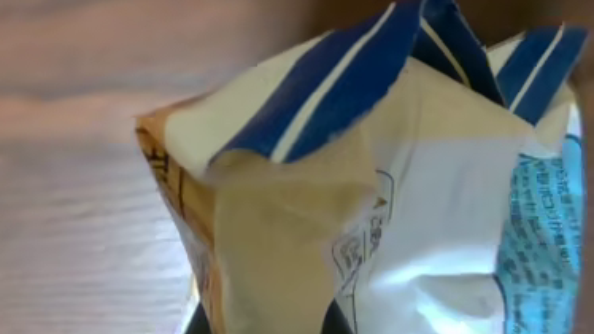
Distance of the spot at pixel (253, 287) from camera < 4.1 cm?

No.

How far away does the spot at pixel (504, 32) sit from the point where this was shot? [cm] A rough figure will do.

13 cm.

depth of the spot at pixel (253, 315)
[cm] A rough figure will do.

7 cm.

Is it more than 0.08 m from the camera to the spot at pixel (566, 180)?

Yes.

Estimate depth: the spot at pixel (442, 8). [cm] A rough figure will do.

10 cm.

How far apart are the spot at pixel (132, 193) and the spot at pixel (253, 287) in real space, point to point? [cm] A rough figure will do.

10 cm.

